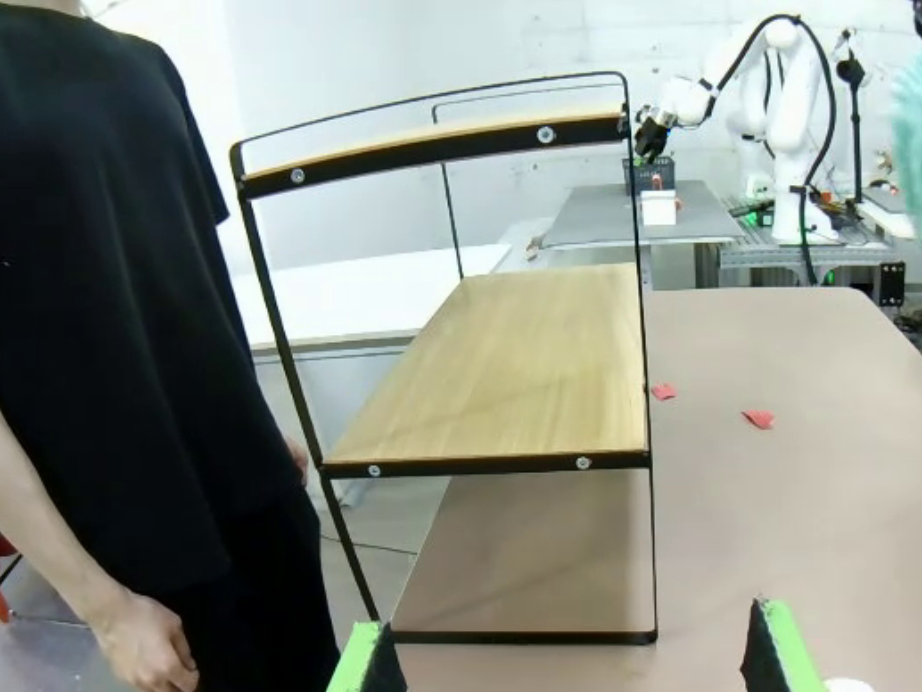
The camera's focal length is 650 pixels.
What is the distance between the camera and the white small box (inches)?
76.3 inches.
